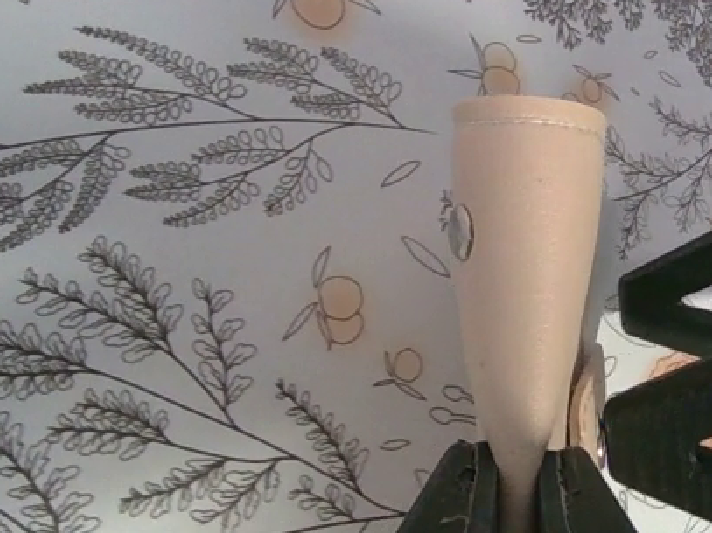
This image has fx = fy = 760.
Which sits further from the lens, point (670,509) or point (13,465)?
point (670,509)
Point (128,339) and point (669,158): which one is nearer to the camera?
point (128,339)
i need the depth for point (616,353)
18.6 cm
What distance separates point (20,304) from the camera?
13.1 cm
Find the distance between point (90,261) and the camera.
13.6 cm
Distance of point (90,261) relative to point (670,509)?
15.1 cm
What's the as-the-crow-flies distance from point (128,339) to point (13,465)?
2.4 cm
